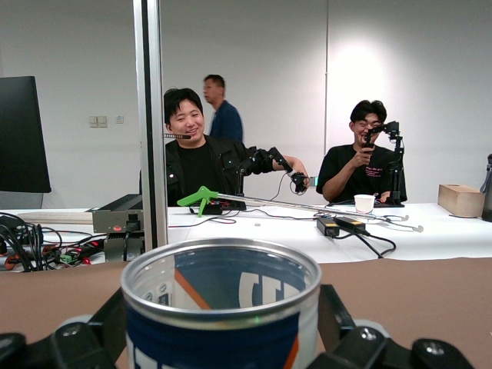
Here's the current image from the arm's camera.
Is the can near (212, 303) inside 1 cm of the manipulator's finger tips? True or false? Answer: false
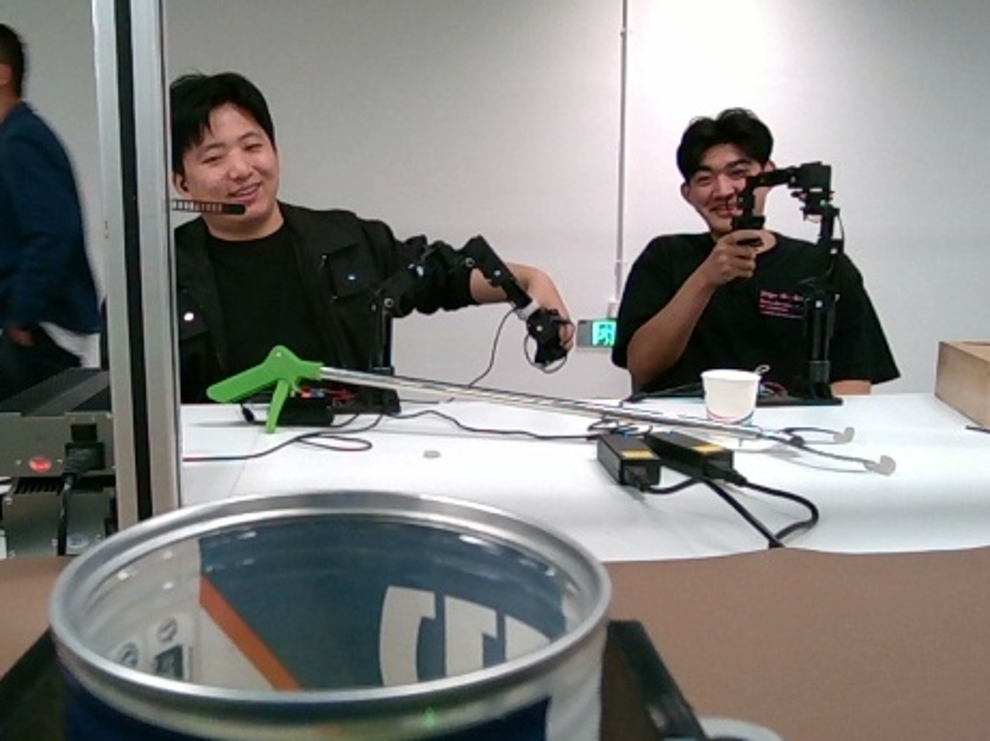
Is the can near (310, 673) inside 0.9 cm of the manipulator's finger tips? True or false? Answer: false
